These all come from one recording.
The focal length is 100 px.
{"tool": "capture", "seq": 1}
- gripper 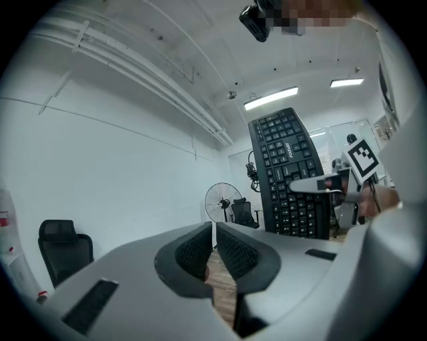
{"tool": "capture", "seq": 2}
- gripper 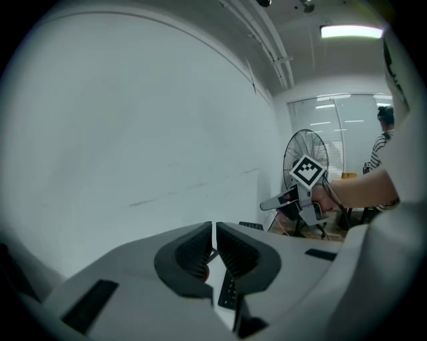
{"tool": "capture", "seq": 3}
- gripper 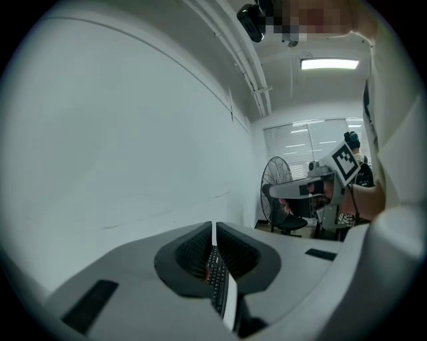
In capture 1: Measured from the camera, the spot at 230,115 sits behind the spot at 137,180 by 1.8 m.
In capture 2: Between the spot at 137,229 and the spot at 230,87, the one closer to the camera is the spot at 137,229.
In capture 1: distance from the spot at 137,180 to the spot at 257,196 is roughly 2.6 m
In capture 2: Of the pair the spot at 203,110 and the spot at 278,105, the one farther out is the spot at 278,105.
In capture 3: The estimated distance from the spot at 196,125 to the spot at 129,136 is 0.4 m.
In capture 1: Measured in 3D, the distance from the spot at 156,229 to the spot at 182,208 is 0.5 m.
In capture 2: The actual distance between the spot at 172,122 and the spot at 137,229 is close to 0.4 m.
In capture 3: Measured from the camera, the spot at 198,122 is 0.7 m away.
